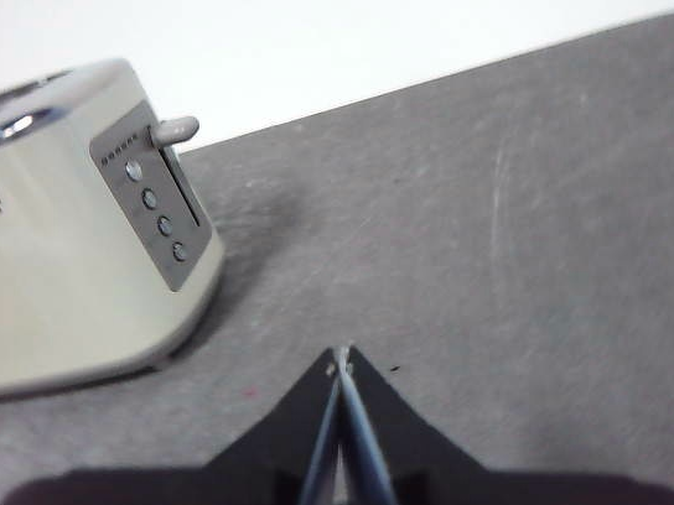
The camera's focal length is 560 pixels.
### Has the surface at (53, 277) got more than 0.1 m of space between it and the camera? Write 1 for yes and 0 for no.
1

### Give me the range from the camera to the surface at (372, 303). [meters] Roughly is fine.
0.37 m.

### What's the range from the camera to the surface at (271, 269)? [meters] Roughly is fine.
0.45 m.

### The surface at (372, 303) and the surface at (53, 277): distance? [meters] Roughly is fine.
0.19 m.

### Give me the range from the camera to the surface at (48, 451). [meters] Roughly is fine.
0.35 m.

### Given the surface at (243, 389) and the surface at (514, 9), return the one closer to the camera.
The surface at (243, 389).

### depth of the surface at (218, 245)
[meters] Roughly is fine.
0.44 m.

